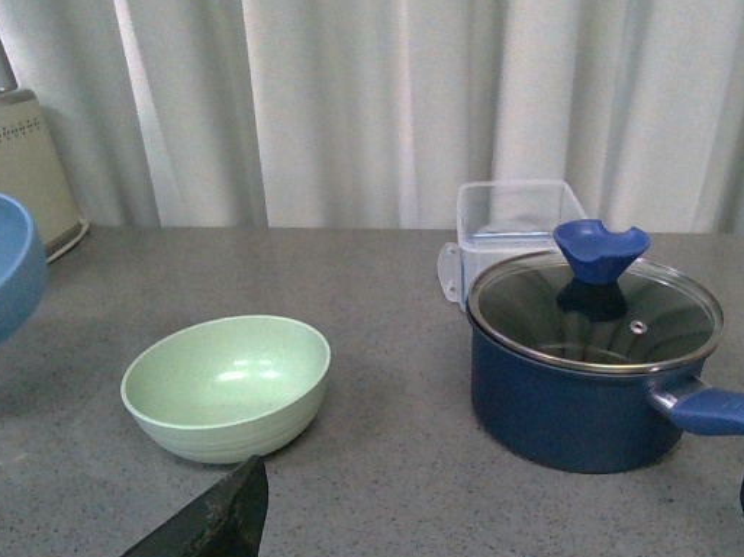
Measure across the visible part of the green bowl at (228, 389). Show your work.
Real size: about 12.4 cm
Edges: (133, 417), (328, 361)
Size in the image = sqrt((328 - 133)^2 + (417 - 361)^2) = 203 px
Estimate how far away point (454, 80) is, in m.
0.670
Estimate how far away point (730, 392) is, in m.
0.312
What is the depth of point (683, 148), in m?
0.704
